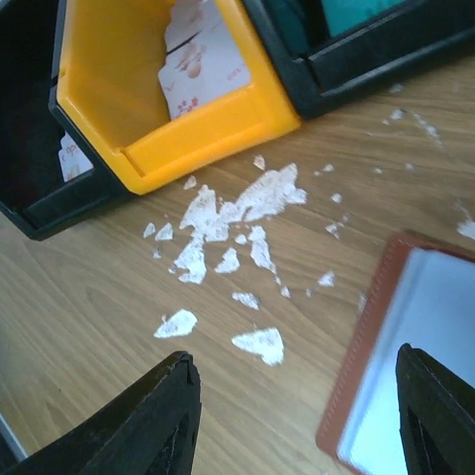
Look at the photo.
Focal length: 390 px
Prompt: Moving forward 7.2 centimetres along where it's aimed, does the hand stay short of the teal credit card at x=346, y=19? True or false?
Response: true

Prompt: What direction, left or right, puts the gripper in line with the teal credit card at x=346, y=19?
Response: right

